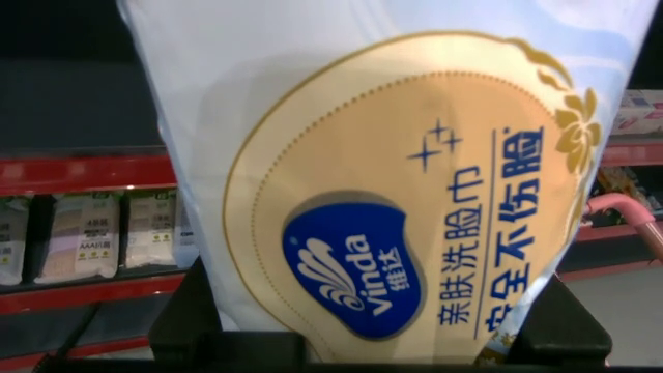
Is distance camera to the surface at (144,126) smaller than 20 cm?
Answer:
No.
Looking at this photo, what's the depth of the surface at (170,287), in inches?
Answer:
Estimated at 25.6 in.
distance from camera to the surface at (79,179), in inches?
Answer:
It's about 13.6 in away.
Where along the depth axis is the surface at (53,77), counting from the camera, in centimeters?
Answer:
Approximately 37.6 cm.
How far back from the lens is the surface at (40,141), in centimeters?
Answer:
I'd say 33.7 cm.
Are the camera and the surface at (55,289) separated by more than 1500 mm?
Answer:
No.
